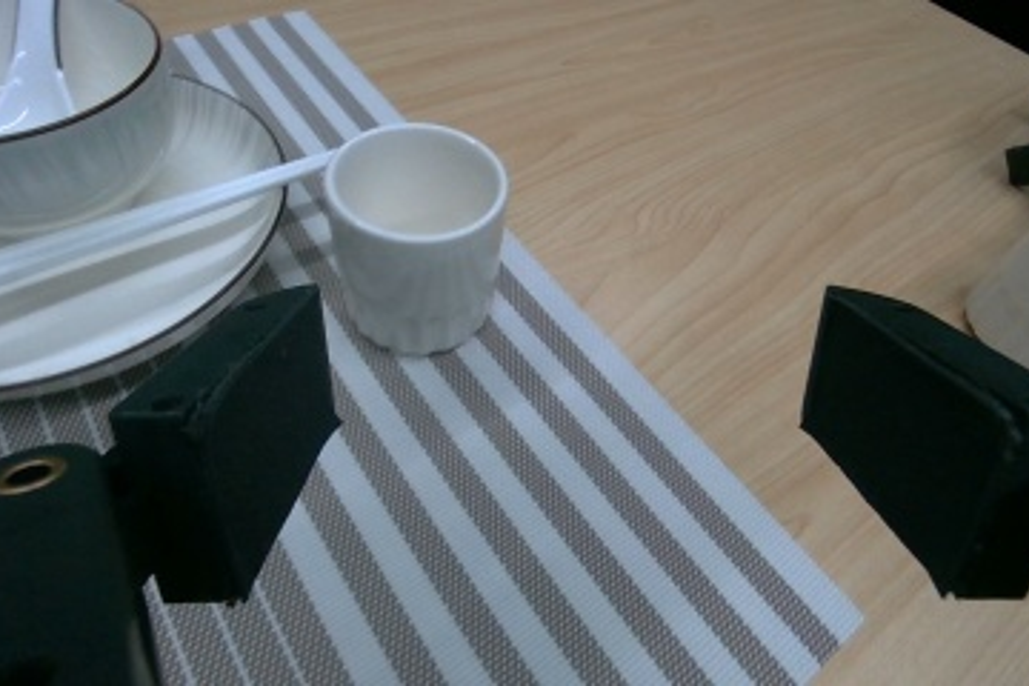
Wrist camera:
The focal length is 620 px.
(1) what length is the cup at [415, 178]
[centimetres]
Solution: 8.7 cm
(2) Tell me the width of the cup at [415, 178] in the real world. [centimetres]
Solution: 5.7 cm
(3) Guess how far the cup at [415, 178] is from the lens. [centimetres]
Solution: 24.5 cm
